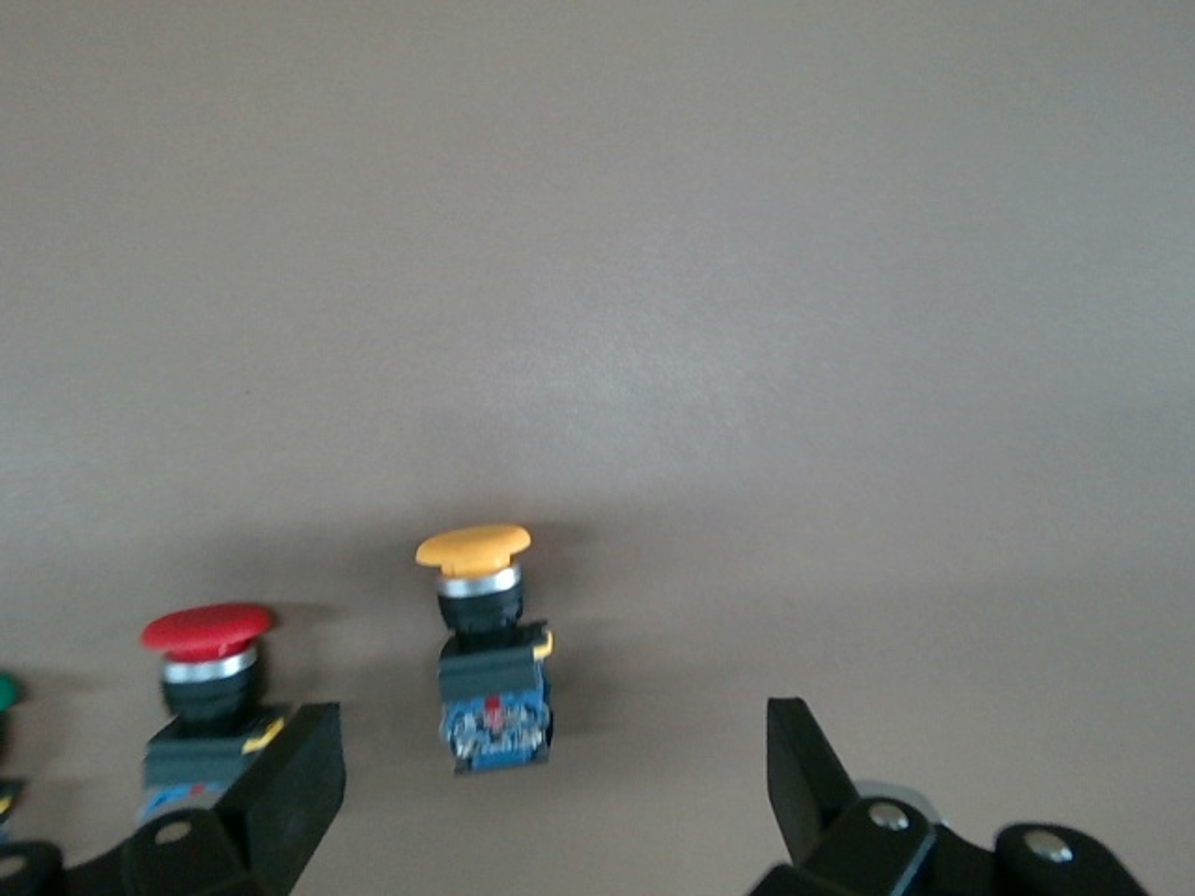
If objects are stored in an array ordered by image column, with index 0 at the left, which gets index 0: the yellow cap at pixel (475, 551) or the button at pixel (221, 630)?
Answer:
The button.
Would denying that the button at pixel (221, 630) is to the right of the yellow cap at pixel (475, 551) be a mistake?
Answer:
No.
